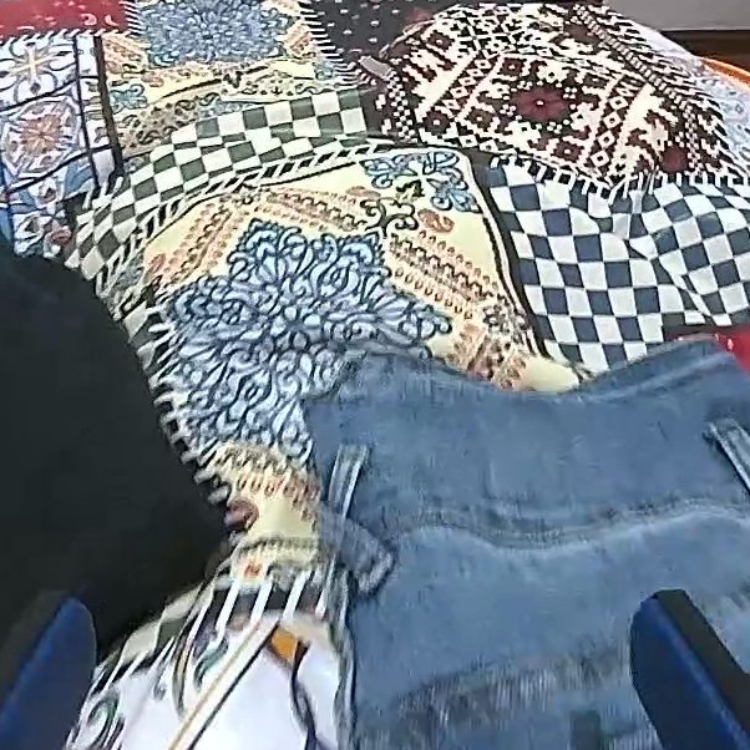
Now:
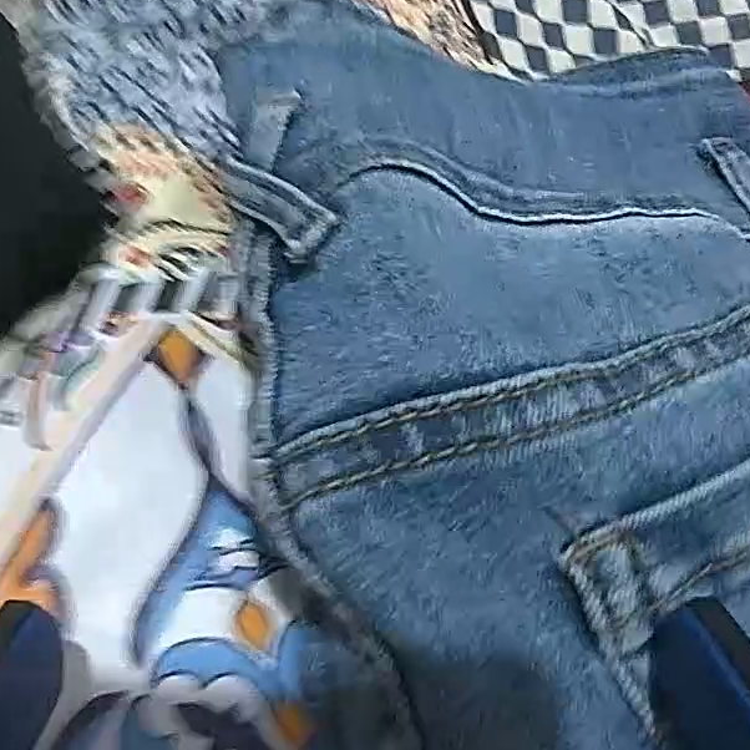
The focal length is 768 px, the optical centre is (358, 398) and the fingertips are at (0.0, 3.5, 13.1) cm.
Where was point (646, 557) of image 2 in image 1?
out of view
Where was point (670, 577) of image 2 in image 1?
out of view
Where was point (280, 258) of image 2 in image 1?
[353, 590]
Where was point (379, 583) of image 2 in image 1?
out of view
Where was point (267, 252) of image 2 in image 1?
[344, 582]
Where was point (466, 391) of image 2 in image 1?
[481, 681]
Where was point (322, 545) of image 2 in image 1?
out of view
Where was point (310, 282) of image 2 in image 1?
[374, 610]
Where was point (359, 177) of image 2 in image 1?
[410, 531]
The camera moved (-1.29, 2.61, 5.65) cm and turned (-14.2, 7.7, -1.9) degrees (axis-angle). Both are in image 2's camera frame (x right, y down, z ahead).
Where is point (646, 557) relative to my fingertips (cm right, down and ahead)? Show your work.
In image 1: out of view, so can't triangulate
Depth by eye ≈ 11.6 cm
Right of the camera ≈ 4.7 cm
Down from the camera ≈ 2.6 cm
Offset = (right, down, depth) − fingertips = (4.7, 2.6, 11.6) − (0.0, 3.5, 13.1) = (4.7, -0.9, -1.5) cm
Would the fingertips close on that exact spot? maybe
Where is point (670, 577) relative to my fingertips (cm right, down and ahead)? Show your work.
In image 1: out of view, so can't triangulate
Depth by eye ≈ 11.5 cm
Right of the camera ≈ 5.1 cm
Down from the camera ≈ 2.9 cm
Offset = (right, down, depth) − fingertips = (5.1, 2.9, 11.5) − (0.0, 3.5, 13.1) = (5.1, -0.6, -1.6) cm
Would the fingertips close on that exact spot? no
